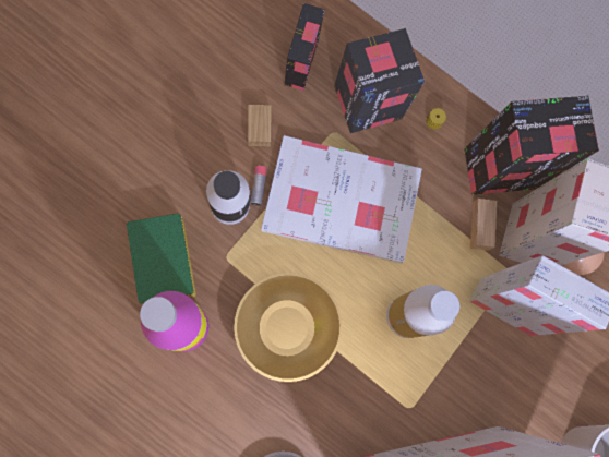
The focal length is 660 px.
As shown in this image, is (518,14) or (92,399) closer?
(92,399)

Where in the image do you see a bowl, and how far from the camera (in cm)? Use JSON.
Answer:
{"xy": [288, 327], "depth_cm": 81.4}

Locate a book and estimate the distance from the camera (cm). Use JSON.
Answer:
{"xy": [342, 200], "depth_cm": 84.2}

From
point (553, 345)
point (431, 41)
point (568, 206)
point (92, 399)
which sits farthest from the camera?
point (431, 41)

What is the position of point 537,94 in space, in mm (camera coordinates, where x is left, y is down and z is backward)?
(-625, -360, -1759)

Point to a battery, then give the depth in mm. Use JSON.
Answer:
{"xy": [258, 185], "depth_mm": 838}

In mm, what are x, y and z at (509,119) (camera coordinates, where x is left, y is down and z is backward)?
(-228, -122, -732)

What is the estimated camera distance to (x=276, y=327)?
0.813 meters

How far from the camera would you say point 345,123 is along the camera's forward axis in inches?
34.60

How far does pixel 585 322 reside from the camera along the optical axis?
0.672 m

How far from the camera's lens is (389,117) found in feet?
2.815

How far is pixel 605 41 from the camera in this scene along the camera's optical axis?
180.6cm

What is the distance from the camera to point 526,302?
0.717 m

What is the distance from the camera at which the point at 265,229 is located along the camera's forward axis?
82.7 cm

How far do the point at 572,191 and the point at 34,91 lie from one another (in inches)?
26.20

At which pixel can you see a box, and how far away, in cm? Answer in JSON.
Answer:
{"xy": [378, 80], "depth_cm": 76.1}

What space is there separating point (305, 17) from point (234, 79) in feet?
0.425

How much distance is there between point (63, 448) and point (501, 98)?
55.29 inches

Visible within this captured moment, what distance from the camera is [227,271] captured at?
2.716 ft

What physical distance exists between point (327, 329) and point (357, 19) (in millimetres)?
429
